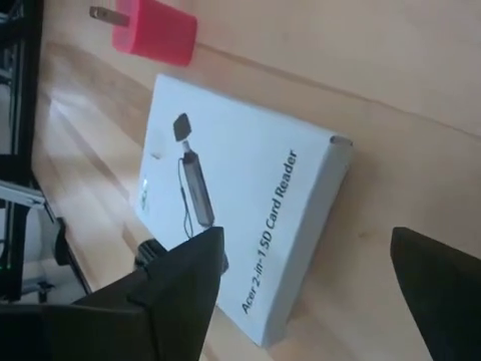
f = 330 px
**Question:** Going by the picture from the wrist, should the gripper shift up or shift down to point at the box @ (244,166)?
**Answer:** up

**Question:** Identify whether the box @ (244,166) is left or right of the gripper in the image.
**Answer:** left

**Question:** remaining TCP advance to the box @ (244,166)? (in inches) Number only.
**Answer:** 1.0

